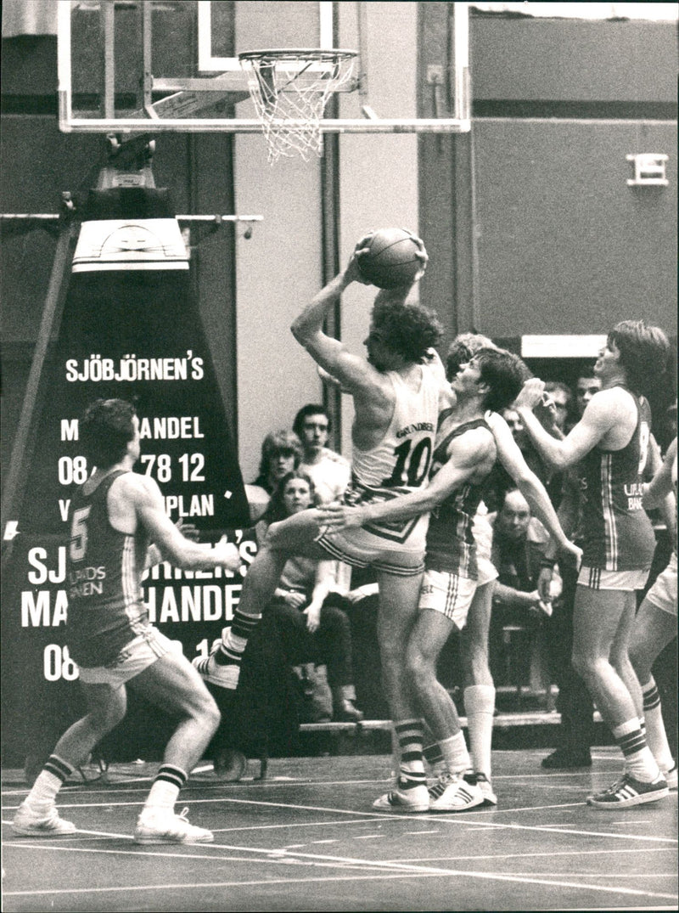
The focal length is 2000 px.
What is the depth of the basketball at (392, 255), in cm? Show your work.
Edge pixels: (357, 262), (420, 262)
Real span ≈ 26.6 cm
Span in pixels = 420 − 357 = 63 px
Depth = focal length × real span / span in pixels = 2000 × 26.6 / 63 = 844.4 cm
